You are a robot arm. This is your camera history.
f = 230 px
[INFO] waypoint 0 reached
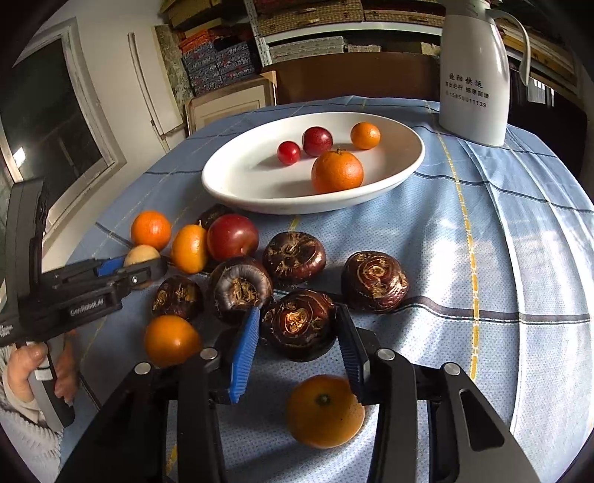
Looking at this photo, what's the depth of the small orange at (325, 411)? Depth: 7.8 centimeters.
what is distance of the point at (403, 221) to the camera About 17.9 centimeters.
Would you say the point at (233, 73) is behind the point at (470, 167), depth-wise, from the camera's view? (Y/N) Y
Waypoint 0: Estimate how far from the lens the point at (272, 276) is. 14.8 centimeters.
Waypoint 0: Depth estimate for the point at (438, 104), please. Its depth is about 40.3 centimeters.
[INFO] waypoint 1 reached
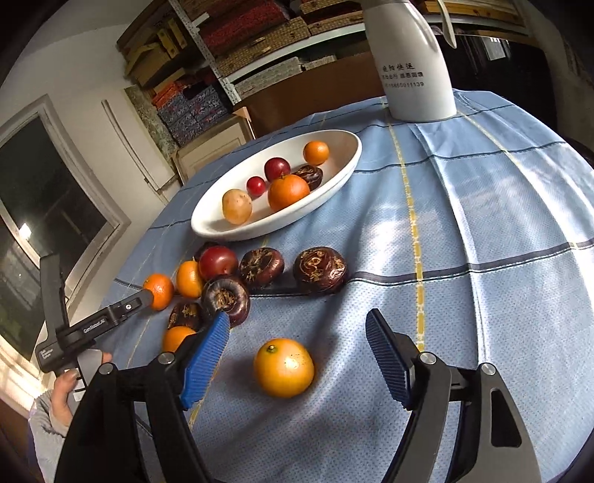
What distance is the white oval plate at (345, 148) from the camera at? Around 29.1 centimeters.
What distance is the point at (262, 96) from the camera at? Roughly 102.9 centimeters.
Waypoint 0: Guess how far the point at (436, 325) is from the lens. Roughly 11.5 centimeters.
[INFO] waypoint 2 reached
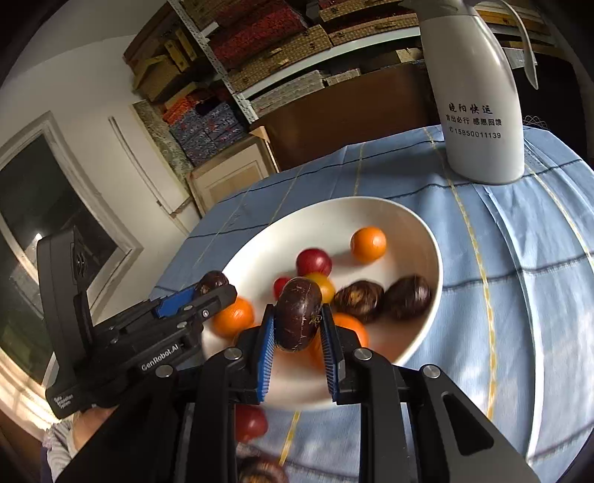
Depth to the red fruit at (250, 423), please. Roughly 13.9 centimeters from the viewpoint.
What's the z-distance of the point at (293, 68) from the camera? That's 81.0 centimeters.
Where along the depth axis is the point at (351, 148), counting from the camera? Estimated at 50.0 centimeters.
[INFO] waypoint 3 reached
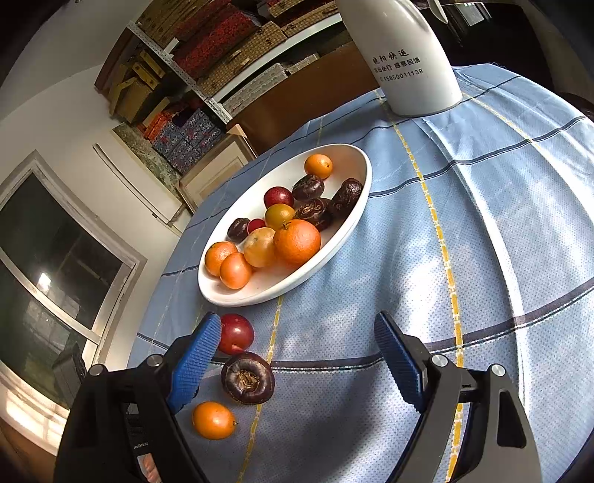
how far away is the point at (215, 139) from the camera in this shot 125.4 centimeters.
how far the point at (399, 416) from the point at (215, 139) 153.0 centimeters or so.
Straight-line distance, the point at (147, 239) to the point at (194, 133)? I get 74.1 centimeters.
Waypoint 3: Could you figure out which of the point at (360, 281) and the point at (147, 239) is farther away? My answer is the point at (147, 239).
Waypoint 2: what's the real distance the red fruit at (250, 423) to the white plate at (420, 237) Best guess: 21.8 centimeters.
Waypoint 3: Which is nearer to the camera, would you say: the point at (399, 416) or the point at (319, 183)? The point at (399, 416) is closest.
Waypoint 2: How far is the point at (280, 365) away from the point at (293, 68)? Estimated: 114.8 centimeters.
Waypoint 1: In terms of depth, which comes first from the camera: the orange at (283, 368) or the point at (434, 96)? That's the orange at (283, 368).
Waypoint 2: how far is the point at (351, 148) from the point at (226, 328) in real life Roughly 47.9 centimeters.
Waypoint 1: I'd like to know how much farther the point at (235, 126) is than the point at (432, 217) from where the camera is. Around 95.4 centimeters, I think.
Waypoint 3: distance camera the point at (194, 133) 122.8 centimeters, roughly.
